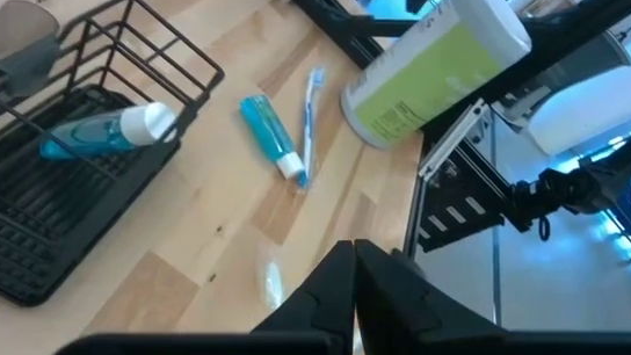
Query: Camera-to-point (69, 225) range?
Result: Roughly 24.0 centimeters.
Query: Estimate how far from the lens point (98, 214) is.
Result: Roughly 25.4 centimeters.
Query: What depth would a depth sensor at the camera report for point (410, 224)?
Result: Roughly 48.8 centimeters.
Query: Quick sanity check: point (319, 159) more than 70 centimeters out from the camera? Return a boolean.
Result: False
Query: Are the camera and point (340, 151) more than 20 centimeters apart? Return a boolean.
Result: True
